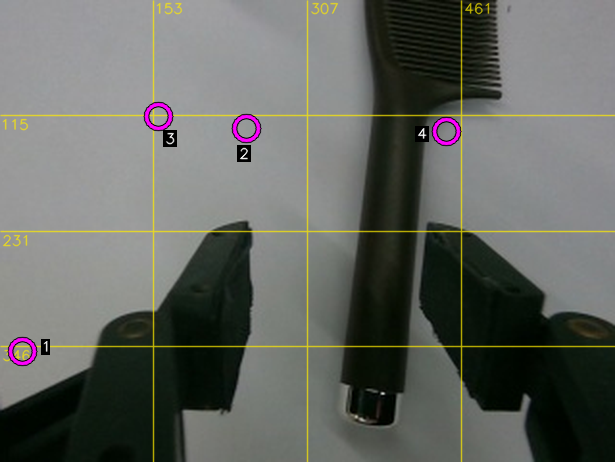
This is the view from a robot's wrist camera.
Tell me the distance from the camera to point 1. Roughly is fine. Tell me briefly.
Maybe 14 centimeters.
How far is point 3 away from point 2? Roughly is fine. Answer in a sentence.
I'd say 4 centimeters.
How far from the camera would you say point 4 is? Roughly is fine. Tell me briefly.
Roughly 15 centimeters.
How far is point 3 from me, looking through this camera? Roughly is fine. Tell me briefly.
About 16 centimeters from the camera.
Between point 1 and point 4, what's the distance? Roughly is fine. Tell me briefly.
Close to 17 centimeters.
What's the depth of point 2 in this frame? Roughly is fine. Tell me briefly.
Somewhere near 16 centimeters.
